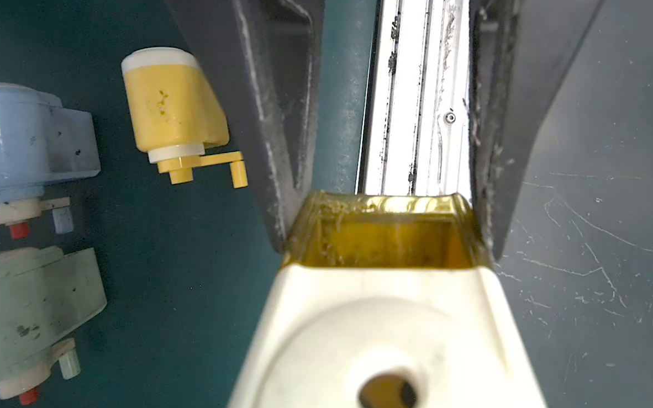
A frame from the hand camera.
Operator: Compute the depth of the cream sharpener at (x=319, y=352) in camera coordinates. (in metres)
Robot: 0.065 m.
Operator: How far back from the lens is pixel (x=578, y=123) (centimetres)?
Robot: 33.3 cm.
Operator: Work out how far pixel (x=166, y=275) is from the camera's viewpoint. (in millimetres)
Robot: 352 mm.
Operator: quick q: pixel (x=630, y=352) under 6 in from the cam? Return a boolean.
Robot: False
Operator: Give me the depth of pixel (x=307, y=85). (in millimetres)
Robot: 114 mm.
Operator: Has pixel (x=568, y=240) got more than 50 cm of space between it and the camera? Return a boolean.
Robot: False
